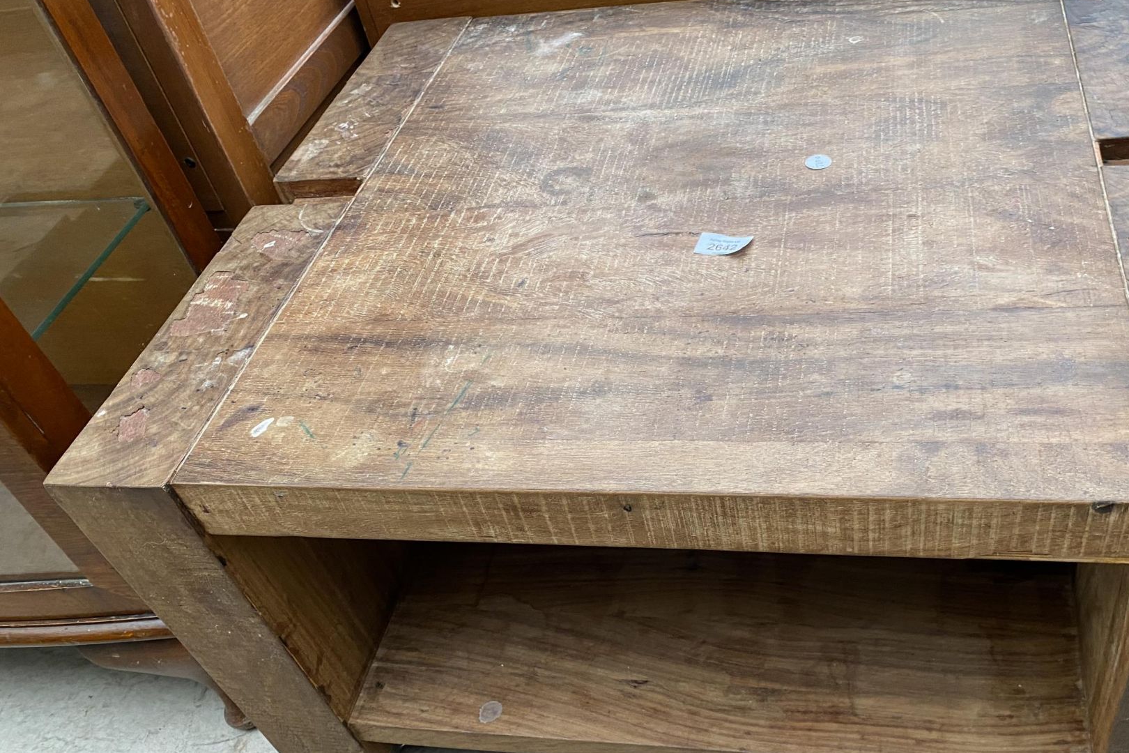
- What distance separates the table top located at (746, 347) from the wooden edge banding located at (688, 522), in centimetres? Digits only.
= 15.3
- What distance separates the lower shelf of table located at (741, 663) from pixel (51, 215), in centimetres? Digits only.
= 75.6
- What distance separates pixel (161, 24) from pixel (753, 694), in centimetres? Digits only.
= 80.2
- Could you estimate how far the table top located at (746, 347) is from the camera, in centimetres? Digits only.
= 112.1
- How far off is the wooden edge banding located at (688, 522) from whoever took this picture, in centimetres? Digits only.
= 105.3
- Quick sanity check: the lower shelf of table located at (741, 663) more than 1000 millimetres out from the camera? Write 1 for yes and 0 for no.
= 1
